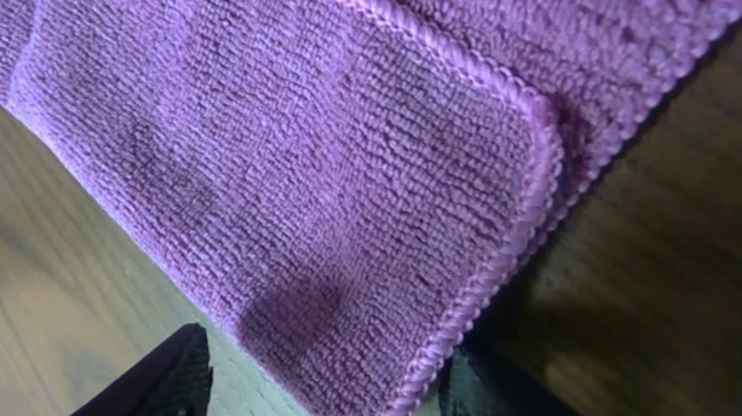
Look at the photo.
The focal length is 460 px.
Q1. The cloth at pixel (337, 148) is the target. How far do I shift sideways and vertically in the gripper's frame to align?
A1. Right by 4 mm, then up by 39 mm.

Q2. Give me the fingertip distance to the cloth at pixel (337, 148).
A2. Roughly 43 mm.

